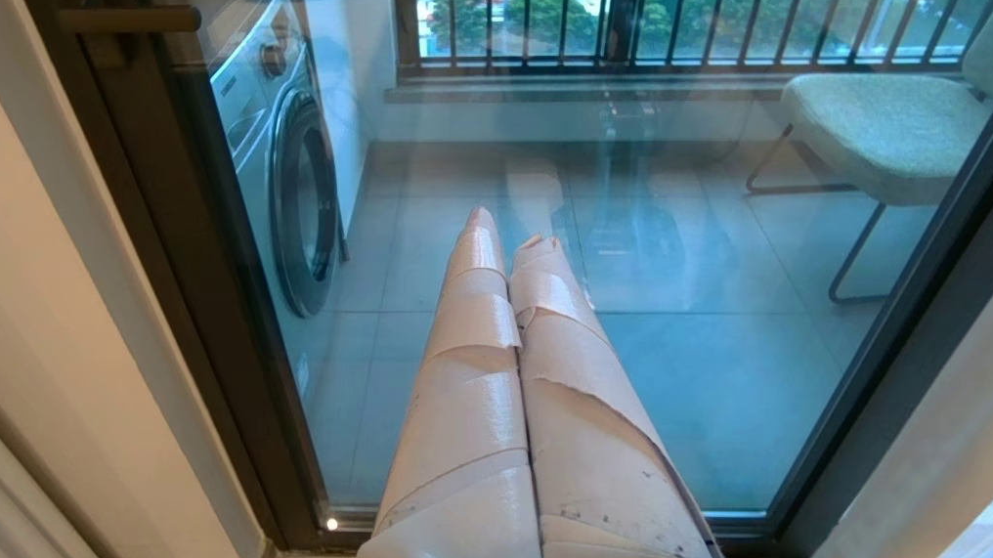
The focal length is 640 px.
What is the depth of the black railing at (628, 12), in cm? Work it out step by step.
Actual span ≈ 55.1 cm
Edges: (398, 12), (989, 12)
Apparent span = 989 - 398 = 591 px
Distance from the camera = focal length × actual span / apparent span = 640 × 55.1 / 591 = 59.7 cm
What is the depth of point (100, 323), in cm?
69.2
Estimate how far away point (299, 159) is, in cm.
72.3
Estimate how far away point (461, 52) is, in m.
0.635
